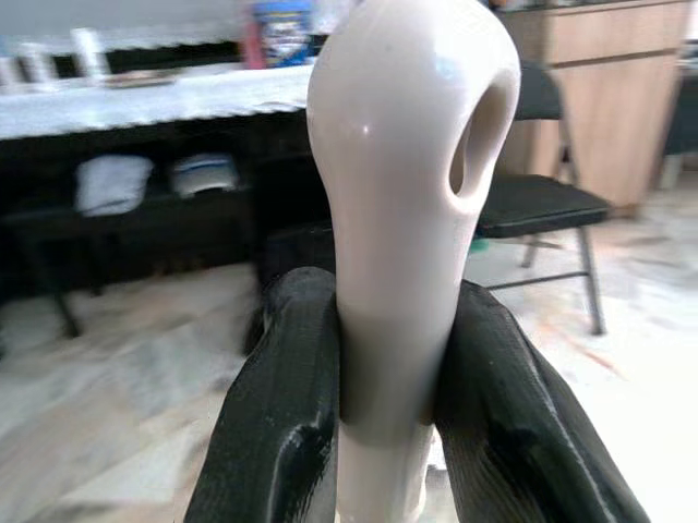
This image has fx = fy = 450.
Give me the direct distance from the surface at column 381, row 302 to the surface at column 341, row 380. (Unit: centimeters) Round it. 2
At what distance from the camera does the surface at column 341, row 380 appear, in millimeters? 82
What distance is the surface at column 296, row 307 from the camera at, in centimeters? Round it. 8
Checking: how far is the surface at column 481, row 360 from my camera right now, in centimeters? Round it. 7
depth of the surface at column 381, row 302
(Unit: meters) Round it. 0.07
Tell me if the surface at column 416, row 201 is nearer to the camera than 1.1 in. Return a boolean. False
